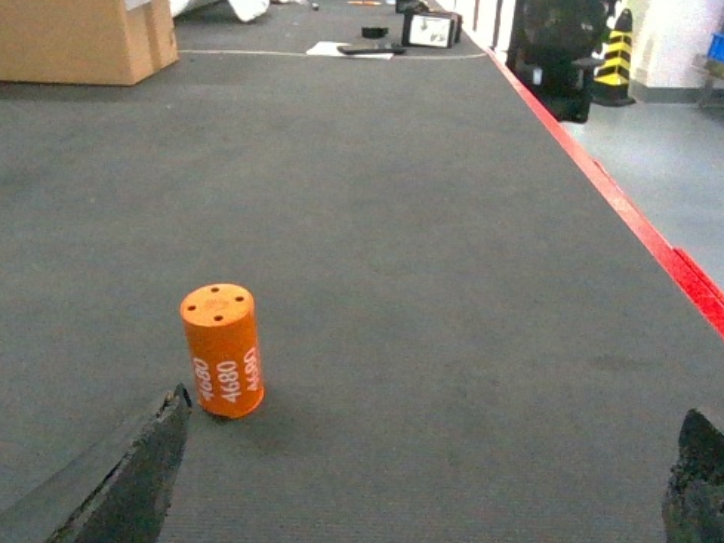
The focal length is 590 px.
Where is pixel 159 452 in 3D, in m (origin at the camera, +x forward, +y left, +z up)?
(0.089, 0.031, -0.027)

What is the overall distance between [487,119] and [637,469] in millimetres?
750

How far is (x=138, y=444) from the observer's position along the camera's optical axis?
0.271ft

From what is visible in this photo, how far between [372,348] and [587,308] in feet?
0.652

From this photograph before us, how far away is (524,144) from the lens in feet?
2.984

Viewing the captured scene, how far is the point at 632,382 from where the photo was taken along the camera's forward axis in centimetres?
43.4

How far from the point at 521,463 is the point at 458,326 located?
0.476ft

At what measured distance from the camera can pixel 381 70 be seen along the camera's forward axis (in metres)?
1.310

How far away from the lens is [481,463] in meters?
0.366

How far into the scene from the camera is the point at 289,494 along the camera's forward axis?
343 mm

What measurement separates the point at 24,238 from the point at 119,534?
2.026ft

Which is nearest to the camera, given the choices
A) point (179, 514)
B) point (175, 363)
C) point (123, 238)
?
point (179, 514)

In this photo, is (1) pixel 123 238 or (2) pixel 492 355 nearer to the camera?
(2) pixel 492 355

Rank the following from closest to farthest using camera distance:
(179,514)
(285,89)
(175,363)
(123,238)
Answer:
(179,514) < (175,363) < (123,238) < (285,89)

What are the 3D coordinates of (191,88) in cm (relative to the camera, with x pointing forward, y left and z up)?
(114.5, 32.9, 35.5)

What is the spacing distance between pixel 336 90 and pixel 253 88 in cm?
16.2

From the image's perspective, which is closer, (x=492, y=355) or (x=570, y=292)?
(x=492, y=355)

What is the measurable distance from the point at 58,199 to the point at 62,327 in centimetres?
28.1

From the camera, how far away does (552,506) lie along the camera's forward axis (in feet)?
1.122

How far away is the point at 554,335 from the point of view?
0.483m

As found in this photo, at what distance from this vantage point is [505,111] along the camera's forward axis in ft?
3.436

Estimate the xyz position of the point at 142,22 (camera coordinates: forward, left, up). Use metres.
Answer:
(1.163, 0.431, 0.490)
